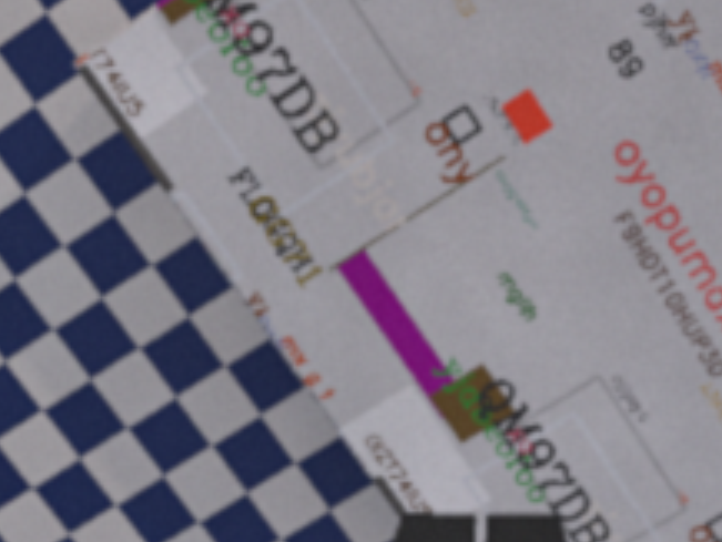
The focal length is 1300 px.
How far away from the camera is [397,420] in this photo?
0.698ft

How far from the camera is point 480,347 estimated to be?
20.8cm

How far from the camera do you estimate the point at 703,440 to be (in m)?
0.208

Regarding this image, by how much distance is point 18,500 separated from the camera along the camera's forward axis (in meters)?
0.262
